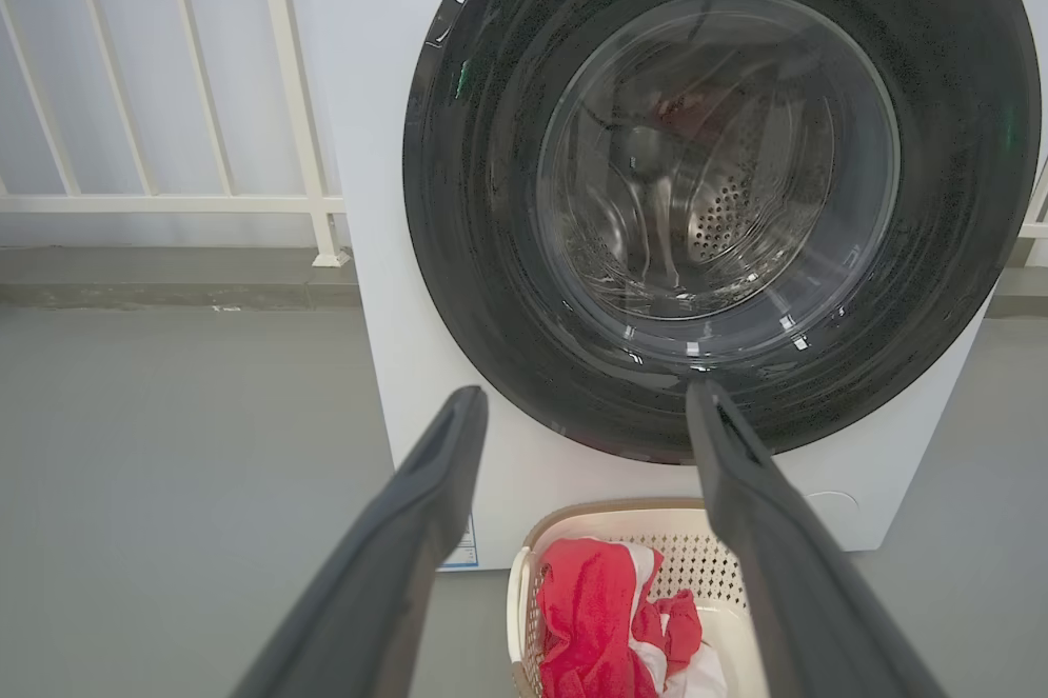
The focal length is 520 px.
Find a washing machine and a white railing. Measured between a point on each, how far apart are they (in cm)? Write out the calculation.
Washing machine: pixel (690, 141), depth ≈ 41.6 cm
White railing: pixel (324, 204), depth ≈ 106.3 cm
Offset across the image ≈ 63.8 cm
Depth offset = 106.3 − 41.6 = 64.7 cm
Straight-line distance = √(offset across the image² + depth offset²) = √(63.8² + 64.7²) = 90.9 cm
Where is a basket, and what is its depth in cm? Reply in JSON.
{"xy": [667, 525], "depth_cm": 55.1}
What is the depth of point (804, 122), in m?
0.40
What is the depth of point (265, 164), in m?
1.03
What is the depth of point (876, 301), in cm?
43.0
